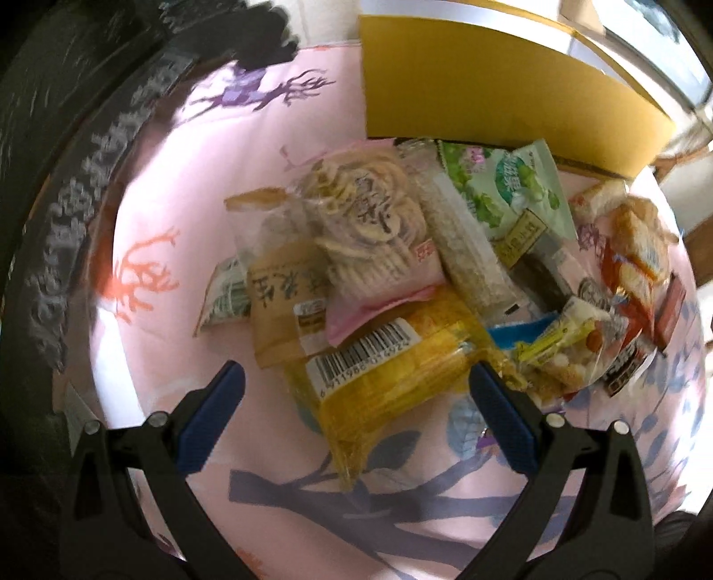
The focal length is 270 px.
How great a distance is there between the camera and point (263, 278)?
126 mm

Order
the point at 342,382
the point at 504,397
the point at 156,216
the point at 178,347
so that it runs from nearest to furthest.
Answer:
the point at 504,397
the point at 342,382
the point at 178,347
the point at 156,216

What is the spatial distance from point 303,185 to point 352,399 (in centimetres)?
10.3

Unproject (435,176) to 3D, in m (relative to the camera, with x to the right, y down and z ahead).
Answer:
(0.049, -0.066, 0.152)

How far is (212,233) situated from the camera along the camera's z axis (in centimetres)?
19.4

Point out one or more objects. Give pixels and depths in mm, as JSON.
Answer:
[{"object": "yellow barcoded packet", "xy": [392, 379], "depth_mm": 107}, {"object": "pink tablecloth", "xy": [187, 214], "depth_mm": 204}, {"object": "yellow cardboard box", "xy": [468, 89], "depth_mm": 140}, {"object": "long rice bar", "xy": [464, 246], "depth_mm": 144}, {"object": "green packet", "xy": [513, 188], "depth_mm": 169}]

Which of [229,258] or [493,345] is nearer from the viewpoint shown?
[493,345]

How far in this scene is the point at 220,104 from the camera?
0.893 feet

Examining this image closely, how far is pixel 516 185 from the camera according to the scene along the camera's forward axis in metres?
0.169

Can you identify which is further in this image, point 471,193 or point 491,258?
point 471,193

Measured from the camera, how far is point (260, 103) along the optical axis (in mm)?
259

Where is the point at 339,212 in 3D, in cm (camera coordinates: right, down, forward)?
(-0.7, -3.3, 12.3)

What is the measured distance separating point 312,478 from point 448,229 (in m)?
0.163

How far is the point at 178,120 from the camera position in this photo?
10.91 inches

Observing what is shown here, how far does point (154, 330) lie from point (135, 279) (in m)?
0.051

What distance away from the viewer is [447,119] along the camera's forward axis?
0.169 metres

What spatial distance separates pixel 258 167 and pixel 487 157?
7.54 inches

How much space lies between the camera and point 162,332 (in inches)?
6.40
